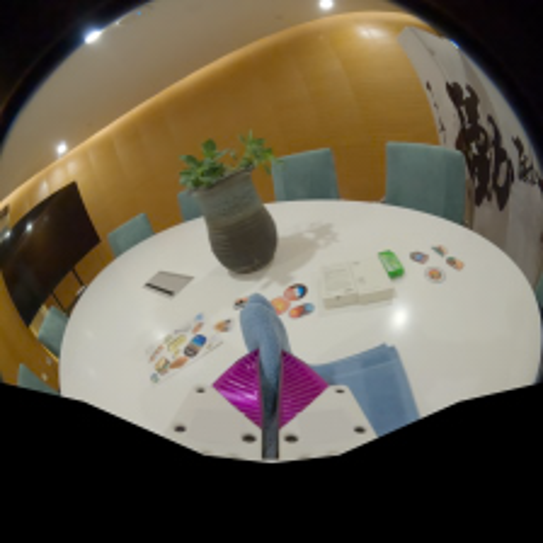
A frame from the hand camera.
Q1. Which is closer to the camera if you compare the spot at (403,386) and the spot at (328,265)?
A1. the spot at (403,386)

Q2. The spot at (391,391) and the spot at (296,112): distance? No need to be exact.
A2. approx. 111 in

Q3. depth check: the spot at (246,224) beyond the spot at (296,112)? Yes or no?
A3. no

